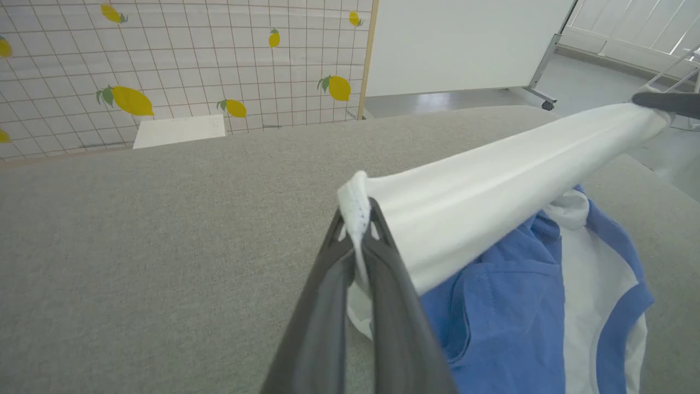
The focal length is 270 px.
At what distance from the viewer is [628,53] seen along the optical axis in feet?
7.761

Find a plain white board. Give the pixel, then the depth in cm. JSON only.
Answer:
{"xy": [465, 39], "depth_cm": 115.6}

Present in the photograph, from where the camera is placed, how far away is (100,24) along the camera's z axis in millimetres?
563

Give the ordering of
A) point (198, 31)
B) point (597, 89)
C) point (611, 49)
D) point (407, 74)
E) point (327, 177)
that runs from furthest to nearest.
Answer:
point (611, 49)
point (597, 89)
point (407, 74)
point (198, 31)
point (327, 177)

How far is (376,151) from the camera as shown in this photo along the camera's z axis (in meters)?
0.363

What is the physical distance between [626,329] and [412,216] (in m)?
0.236

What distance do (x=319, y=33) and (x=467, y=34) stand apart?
746 mm

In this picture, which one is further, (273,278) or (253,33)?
(253,33)

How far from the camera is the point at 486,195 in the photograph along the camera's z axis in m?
0.136

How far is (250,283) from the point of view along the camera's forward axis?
0.687 ft

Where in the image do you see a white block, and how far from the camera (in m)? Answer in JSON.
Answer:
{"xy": [179, 129], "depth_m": 0.730}

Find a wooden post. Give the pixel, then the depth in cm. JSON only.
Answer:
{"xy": [368, 54], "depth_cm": 85.8}

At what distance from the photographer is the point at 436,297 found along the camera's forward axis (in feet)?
0.664

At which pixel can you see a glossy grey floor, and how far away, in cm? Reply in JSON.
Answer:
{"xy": [596, 82], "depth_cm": 202.5}

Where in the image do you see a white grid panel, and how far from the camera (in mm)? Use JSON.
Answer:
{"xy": [180, 65], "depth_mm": 681}

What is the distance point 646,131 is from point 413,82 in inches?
41.27

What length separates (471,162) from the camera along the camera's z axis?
14.7 cm

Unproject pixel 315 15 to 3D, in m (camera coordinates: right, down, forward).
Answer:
(-0.096, -0.474, 0.727)

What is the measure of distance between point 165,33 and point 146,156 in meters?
0.494

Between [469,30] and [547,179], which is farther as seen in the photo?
[469,30]

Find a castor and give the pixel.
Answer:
[545, 105]

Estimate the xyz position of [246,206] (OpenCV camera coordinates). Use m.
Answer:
(-0.103, 0.019, 0.265)

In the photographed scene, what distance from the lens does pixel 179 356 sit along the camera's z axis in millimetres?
169
